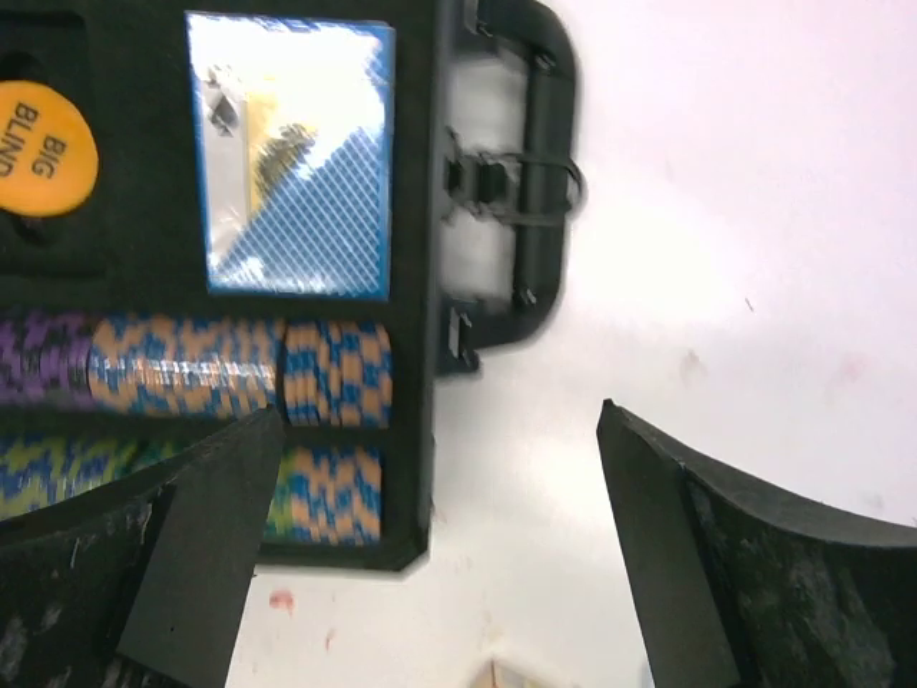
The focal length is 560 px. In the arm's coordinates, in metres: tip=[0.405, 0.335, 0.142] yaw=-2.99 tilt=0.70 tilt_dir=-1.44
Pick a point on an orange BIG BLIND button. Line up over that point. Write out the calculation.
Orange BIG BLIND button: pixel (49, 156)
Spot straight below the gripper: (443, 363)
Offset right in the image ≈ -0.151 m
Offset up in the image ≈ 0.082 m
Image right, in the arm's axes = (cos(yaw), sin(yaw)) = (cos(-2.99), sin(-2.99)) = (-0.989, -0.151)
Image up, in the arm's axes = (-sin(yaw), cos(yaw)) = (0.151, -0.989)
Move = offset right · image right + offset up · image up = -0.151 · (-0.989, -0.151) + 0.082 · (0.151, -0.989) = (0.162, -0.058) m
Target = tip + move = (0.405, 0.335) + (0.162, -0.058) = (0.567, 0.277) m
Length of the move = √(0.162² + (-0.058)²) = 0.172 m
Lined up to begin with (within 0.02 m)? 0.172 ≥ 0.02, so no
